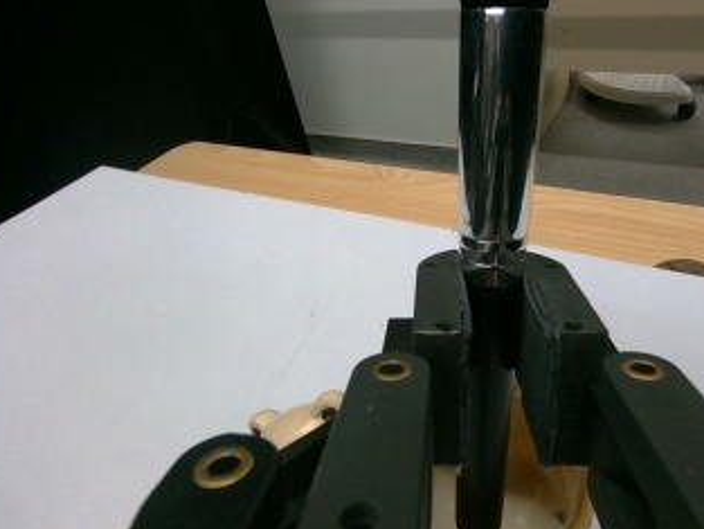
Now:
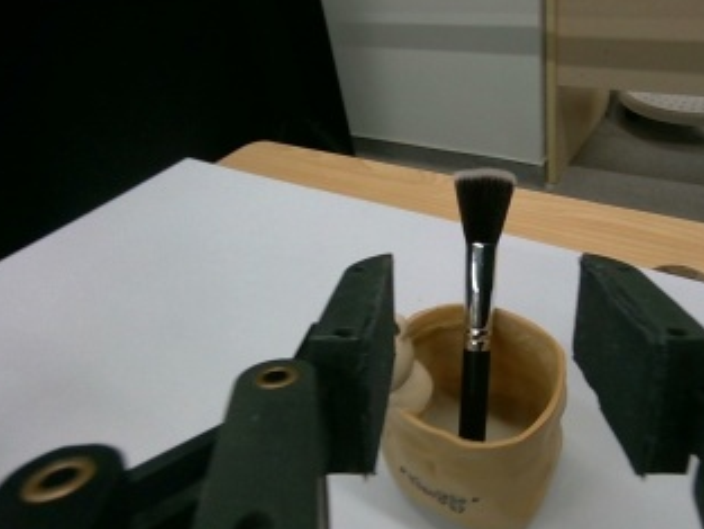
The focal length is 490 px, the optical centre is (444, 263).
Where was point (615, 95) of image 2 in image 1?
[574, 77]
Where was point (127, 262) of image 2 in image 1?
[17, 298]
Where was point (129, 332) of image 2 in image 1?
[11, 392]
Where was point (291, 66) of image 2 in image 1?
[233, 61]
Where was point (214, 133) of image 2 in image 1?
[148, 136]
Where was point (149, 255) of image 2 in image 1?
[47, 288]
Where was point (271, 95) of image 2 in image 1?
[213, 94]
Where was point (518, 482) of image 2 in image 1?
out of view
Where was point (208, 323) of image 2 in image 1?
[115, 372]
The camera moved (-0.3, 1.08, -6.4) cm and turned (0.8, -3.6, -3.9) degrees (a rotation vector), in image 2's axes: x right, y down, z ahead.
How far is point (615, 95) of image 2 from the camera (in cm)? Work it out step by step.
Match in image 1: (574, 77)
Lens distortion: small
Corrected for the turn = (574, 77) rotated by (-0.8, 3.6, 3.9) degrees = (619, 92)
Parallax in x = 619 - 615 = 4 px, too small to triangulate
Depth ≈ 194.0 cm
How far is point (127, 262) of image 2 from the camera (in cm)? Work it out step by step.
Match in image 1: (17, 298)
Lens distortion: small
Corrected for the turn = (17, 298) rotated by (-0.8, 3.6, 3.9) degrees = (67, 276)
Parallax in x = 67 - 127 = -60 px
Pixels from centre = 67 - 444 = -377 px
Depth = (focal length * move right - pixels from centre * move ahead) / parallax = (490 * (-0.3) - (-377) * (-6.4)) / (-60) = (-147 - 2412.8) / (-60) = -2559.8 / (-60) = 42.7 cm
